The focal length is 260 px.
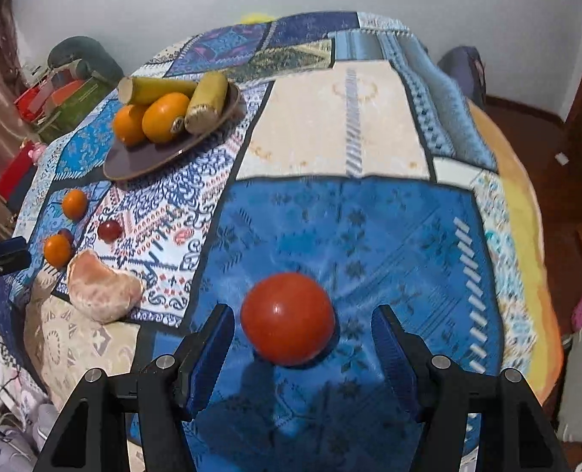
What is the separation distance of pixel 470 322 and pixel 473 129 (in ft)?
0.71

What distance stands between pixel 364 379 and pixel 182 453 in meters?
0.11

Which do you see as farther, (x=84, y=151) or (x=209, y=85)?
(x=84, y=151)

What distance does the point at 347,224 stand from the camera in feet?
0.59

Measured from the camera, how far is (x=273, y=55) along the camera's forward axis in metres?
0.42

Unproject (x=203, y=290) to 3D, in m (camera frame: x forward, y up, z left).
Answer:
(0.169, -0.036, 0.060)

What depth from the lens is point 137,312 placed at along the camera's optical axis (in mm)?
164

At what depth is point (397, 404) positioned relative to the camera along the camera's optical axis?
11.1 centimetres

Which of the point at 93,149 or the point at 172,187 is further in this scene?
the point at 93,149

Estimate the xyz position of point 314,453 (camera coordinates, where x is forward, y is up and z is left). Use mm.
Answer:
(102, -113, -11)

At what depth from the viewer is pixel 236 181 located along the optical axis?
219mm

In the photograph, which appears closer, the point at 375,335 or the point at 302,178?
the point at 375,335

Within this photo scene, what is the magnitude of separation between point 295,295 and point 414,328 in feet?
0.24

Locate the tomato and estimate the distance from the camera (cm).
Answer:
(288,318), 11.5 cm

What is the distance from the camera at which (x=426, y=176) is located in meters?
0.19

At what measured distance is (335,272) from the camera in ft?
0.53

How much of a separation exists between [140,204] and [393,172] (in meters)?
0.23

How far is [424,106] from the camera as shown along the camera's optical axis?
9.52 inches
